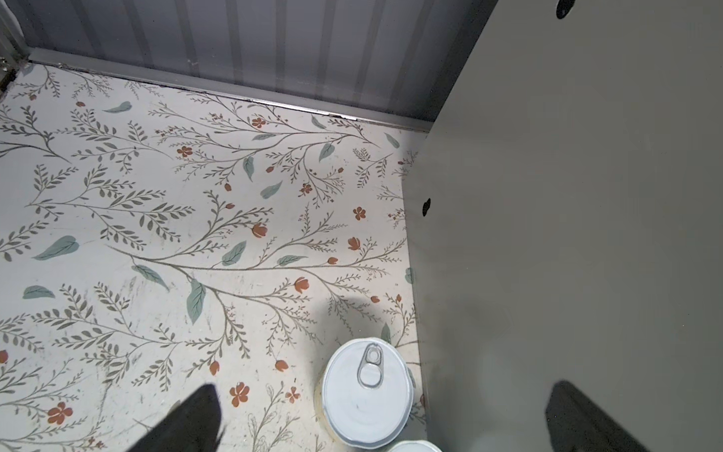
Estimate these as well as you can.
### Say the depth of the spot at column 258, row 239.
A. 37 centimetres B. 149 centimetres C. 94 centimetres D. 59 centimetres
A

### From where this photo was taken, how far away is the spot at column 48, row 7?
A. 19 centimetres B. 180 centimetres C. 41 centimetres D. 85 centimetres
C

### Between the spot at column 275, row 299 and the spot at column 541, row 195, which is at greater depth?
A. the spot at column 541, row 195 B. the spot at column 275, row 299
B

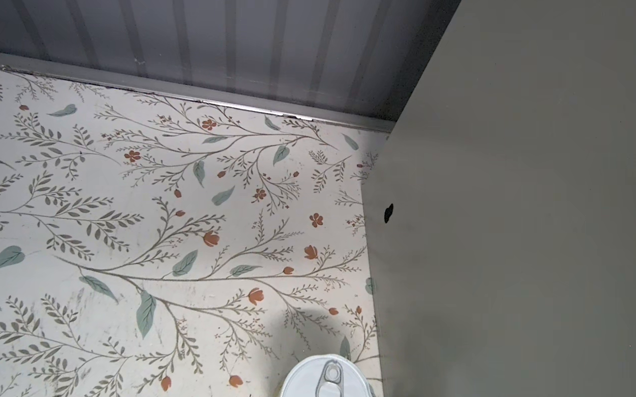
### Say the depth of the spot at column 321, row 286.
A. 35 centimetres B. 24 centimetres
A

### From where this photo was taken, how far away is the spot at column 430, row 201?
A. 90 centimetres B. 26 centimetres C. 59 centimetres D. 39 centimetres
B

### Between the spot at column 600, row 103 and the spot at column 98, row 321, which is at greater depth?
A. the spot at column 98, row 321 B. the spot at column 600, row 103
A

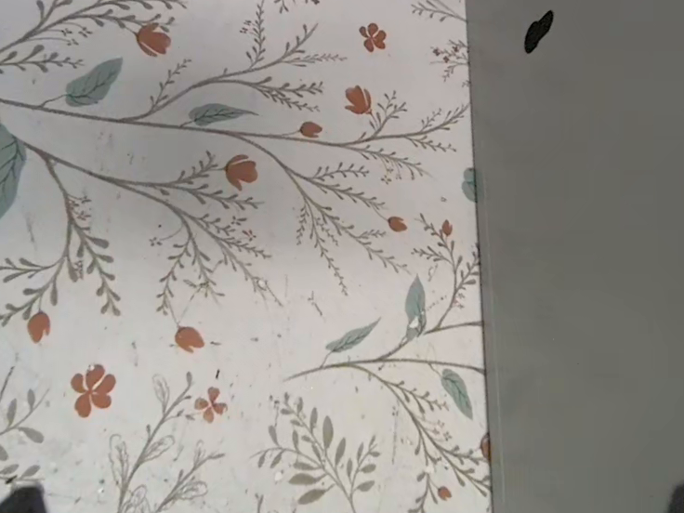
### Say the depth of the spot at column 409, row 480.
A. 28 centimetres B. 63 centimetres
A

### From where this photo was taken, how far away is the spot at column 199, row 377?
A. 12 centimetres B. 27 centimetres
B

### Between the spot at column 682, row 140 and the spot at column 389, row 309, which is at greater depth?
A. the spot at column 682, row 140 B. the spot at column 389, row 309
B

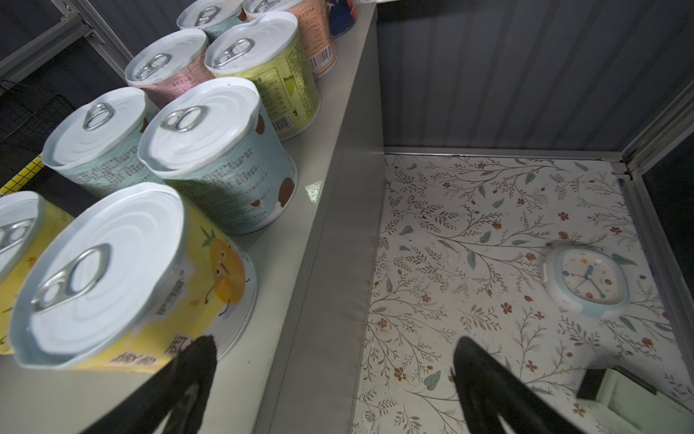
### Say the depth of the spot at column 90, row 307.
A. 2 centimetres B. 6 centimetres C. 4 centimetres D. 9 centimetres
D

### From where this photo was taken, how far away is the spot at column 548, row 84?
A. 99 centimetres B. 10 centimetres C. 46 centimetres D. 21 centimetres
C

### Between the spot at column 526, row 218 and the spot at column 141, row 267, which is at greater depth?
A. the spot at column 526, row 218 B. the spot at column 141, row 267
A

